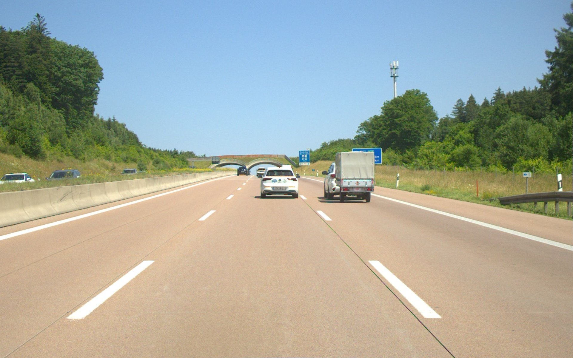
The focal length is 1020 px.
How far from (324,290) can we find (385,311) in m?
1.73

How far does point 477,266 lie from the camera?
1500cm

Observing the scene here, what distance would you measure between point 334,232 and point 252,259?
6.58m

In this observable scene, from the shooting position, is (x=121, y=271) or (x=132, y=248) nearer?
(x=121, y=271)

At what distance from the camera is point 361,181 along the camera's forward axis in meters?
40.0

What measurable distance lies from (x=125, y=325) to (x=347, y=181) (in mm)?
32803

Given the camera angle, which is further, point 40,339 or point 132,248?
point 132,248

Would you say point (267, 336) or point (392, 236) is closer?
point (267, 336)

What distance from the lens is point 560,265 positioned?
50.5ft

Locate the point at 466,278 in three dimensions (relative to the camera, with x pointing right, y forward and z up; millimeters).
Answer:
(2400, 13474, -1355)

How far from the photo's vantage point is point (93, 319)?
9.89 metres

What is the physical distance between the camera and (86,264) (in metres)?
15.0

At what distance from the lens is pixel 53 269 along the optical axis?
1437cm

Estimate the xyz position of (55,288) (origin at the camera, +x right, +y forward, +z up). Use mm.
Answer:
(-2743, 12229, -1350)

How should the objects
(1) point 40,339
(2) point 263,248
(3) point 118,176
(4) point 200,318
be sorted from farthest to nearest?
1. (3) point 118,176
2. (2) point 263,248
3. (4) point 200,318
4. (1) point 40,339

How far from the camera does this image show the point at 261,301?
11236mm

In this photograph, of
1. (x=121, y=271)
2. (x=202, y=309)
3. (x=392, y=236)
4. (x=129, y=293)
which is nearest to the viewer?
(x=202, y=309)

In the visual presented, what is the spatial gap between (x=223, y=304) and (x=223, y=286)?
153 cm

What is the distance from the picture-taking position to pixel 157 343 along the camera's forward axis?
8585 mm

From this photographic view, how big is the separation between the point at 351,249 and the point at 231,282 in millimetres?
5404

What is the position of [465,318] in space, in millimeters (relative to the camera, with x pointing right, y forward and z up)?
(1776, 10022, -1390)

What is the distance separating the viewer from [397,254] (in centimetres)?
1702

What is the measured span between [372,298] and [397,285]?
129 centimetres
